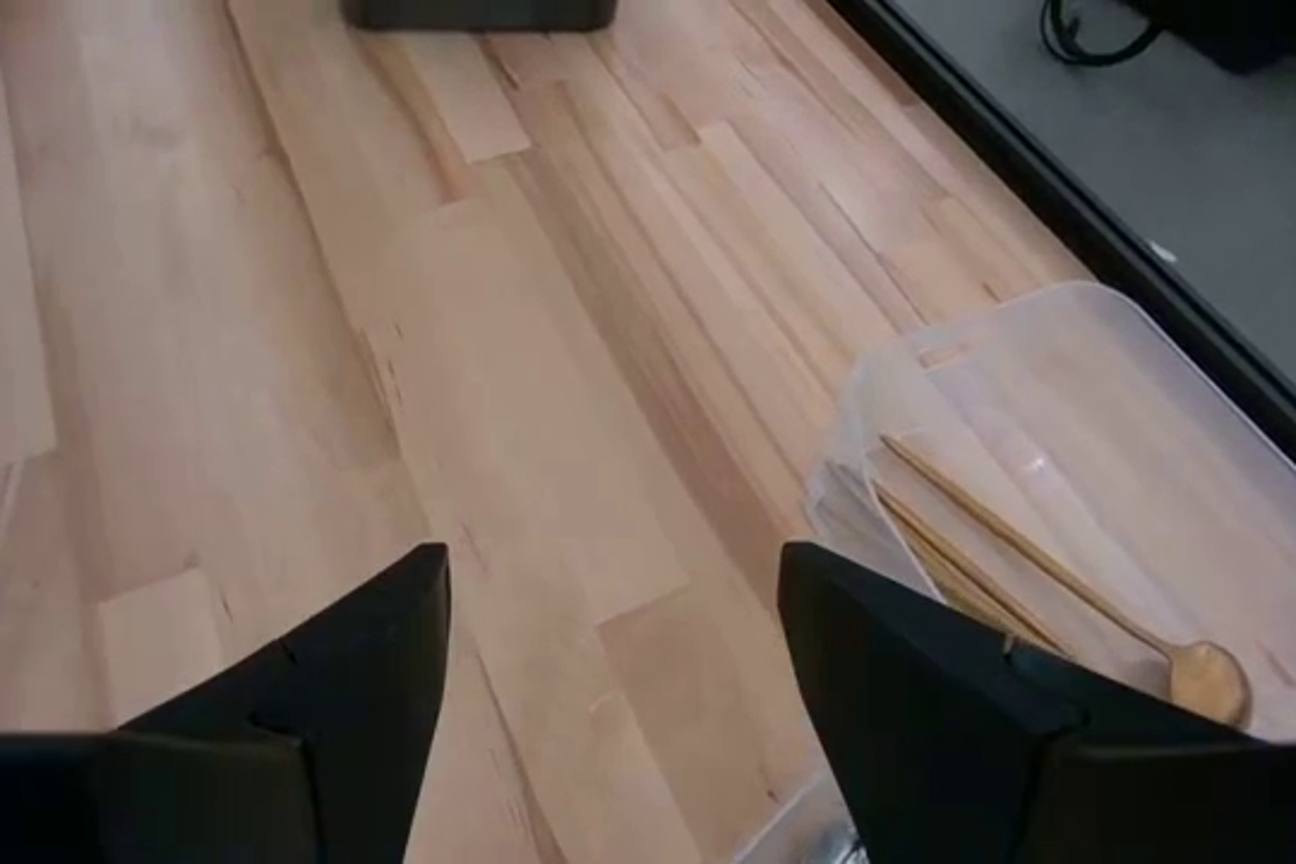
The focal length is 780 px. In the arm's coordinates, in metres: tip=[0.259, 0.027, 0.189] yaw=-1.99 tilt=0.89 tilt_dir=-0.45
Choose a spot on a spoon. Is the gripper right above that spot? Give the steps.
Spoon: at (1208, 687)
Where the gripper would land: (562, 772)
Error right in the picture: about 0.254 m
Error up in the picture: about 0.031 m
Picture right, in the arm's axes = (cos(yaw), sin(yaw)) = (cos(-1.99), sin(-1.99)) = (-0.407, -0.913)
Picture up, in the arm's axes = (-sin(yaw), cos(yaw)) = (0.913, -0.407)
Move = error right * picture right + error up * picture up = 0.254 * (-0.407, -0.913) + 0.031 * (0.913, -0.407) = (-0.075, -0.245) m
New position = tip + move = (0.259, 0.027) + (-0.075, -0.245) = (0.184, -0.218) m
Length of the move = sqrt((-0.075)^2 + (-0.245)^2) = 0.256 m
Lined up (within 0.02 m)? 0.256 >= 0.02, so no
